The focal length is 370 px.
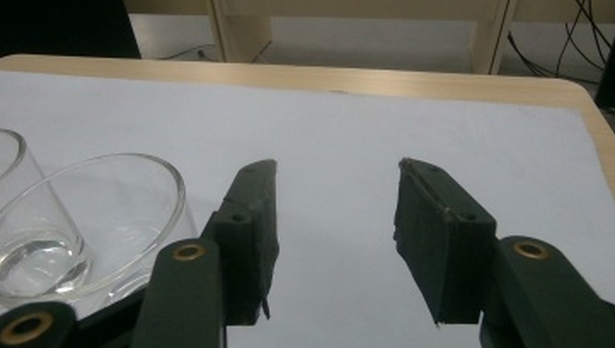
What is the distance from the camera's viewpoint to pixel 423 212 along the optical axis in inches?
3.24

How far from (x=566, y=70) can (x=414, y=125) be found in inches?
72.26

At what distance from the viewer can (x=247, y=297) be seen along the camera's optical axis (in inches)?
3.04

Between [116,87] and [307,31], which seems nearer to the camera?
[116,87]

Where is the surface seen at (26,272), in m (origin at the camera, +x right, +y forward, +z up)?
(-0.112, 0.147, -0.039)

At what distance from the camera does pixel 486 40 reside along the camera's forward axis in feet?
5.117

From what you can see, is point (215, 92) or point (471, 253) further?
point (215, 92)

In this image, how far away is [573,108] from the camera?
1.158 ft

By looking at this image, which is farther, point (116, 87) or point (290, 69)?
point (290, 69)

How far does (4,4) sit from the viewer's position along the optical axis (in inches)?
42.66

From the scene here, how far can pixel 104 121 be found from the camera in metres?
0.354

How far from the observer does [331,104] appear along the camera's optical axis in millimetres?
350

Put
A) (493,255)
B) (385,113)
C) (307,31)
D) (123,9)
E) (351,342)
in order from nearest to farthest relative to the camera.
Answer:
1. (493,255)
2. (351,342)
3. (385,113)
4. (123,9)
5. (307,31)

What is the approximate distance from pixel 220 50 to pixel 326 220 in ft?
5.651

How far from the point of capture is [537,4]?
4.364ft

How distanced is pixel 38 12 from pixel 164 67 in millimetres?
1048

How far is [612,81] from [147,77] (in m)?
1.375

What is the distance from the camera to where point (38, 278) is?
0.154 meters

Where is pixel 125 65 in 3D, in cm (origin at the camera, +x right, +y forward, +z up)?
(-25.3, 50.7, 15.1)

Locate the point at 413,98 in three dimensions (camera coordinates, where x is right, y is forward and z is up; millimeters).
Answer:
(111, 387, 80)

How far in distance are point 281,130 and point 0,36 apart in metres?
1.253

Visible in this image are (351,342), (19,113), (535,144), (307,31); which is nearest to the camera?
(351,342)

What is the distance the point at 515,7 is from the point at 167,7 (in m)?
1.493
